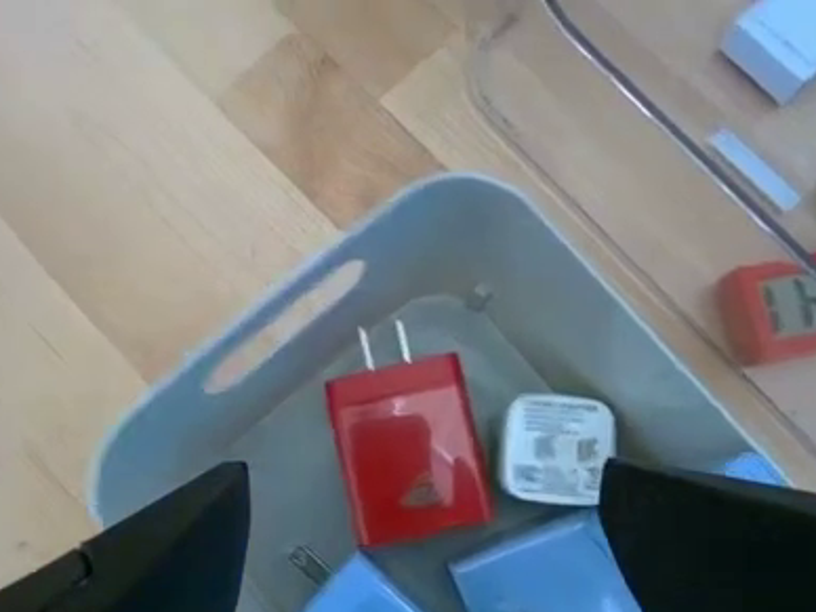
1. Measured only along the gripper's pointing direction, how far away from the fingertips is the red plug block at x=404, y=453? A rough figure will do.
approximately 10cm
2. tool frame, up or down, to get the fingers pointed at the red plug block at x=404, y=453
down
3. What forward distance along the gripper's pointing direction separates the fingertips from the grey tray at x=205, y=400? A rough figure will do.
approximately 8cm
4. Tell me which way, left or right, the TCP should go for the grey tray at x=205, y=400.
left
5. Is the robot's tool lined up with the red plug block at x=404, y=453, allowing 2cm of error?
no
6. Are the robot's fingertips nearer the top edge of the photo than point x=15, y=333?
no
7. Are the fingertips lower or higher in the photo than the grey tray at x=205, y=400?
lower
